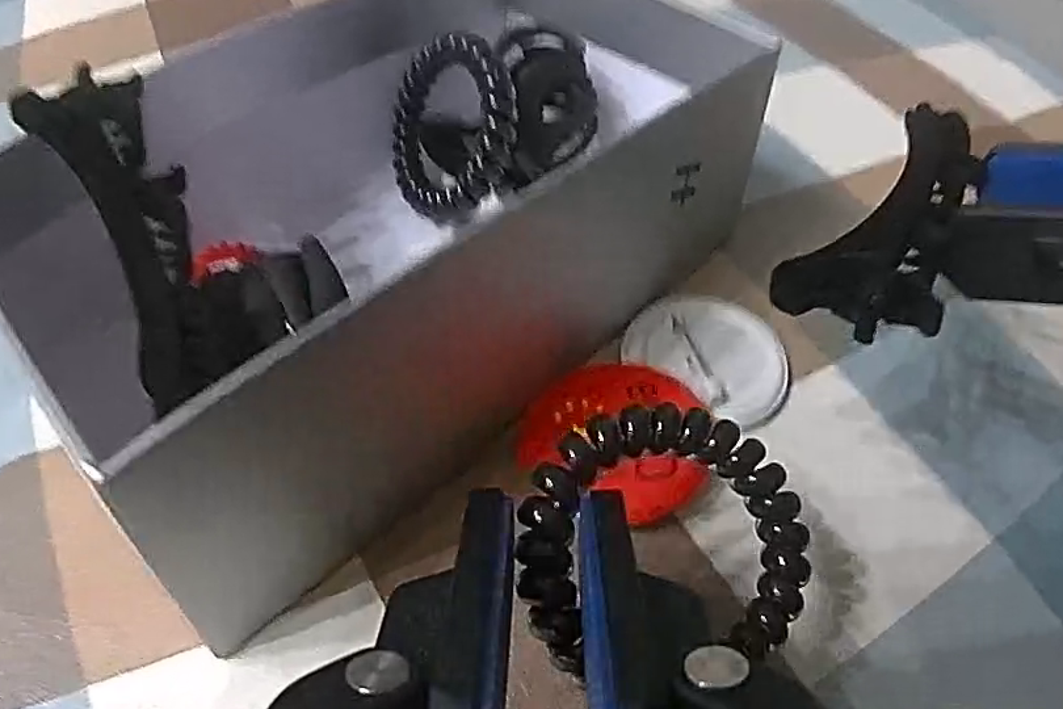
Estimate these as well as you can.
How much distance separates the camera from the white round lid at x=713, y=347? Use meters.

0.200 meters from the camera.

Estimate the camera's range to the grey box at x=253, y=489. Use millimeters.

120 millimeters from the camera.

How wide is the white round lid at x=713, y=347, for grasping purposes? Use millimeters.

I'd put it at 42 millimeters.

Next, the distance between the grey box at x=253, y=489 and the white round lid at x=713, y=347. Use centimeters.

approx 12.1 centimeters

